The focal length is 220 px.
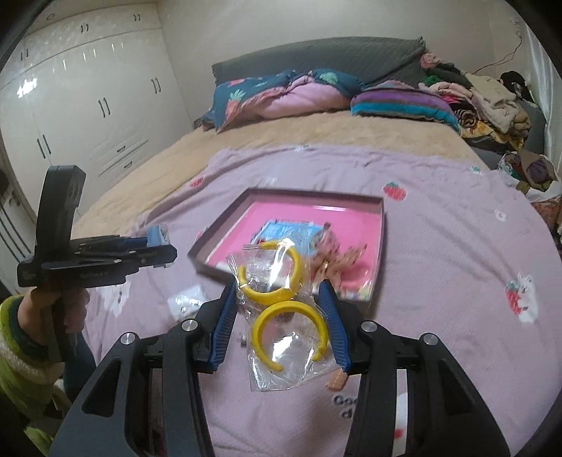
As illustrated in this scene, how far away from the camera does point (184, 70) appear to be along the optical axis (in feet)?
6.70

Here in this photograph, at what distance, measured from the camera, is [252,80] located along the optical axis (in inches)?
48.51

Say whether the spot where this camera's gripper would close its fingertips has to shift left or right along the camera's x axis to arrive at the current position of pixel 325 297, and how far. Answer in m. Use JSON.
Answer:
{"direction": "right", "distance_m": 0.024}

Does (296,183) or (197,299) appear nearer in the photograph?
(197,299)

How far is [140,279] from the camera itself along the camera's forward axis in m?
0.38

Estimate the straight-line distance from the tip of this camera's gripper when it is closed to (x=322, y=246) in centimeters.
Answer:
19.9

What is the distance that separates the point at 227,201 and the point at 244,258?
1.375 ft

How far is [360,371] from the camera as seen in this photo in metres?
0.06

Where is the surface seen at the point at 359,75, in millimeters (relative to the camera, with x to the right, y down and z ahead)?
(709, -1378, 1439)

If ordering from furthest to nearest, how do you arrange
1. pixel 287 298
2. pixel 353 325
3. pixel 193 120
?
pixel 193 120, pixel 287 298, pixel 353 325

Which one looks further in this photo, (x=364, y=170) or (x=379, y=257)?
(x=364, y=170)

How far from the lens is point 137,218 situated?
2.050ft

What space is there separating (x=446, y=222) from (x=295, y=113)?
1.15 m

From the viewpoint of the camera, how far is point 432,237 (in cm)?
30.8

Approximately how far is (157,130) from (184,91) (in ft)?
2.29

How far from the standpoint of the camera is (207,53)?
182.1 centimetres

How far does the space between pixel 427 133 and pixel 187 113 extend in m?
2.89

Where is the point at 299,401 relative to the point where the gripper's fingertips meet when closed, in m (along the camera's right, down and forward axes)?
(0.022, 0.155, 0.057)

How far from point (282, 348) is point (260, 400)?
0.16 metres

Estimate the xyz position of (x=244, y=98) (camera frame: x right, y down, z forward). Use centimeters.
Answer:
(-21.3, -83.0, 115.2)

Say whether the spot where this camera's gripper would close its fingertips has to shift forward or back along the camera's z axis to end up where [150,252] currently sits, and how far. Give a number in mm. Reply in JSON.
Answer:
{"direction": "forward", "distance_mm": 52}

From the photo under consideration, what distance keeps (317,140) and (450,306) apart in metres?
0.73

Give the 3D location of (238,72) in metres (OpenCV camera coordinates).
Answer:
(-0.423, -1.659, 1.782)

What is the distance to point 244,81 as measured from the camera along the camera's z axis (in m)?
1.23

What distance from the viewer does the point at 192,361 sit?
6.0cm

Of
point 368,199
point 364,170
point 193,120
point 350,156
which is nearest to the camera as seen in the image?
point 368,199

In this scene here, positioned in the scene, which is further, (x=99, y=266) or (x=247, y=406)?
(x=247, y=406)
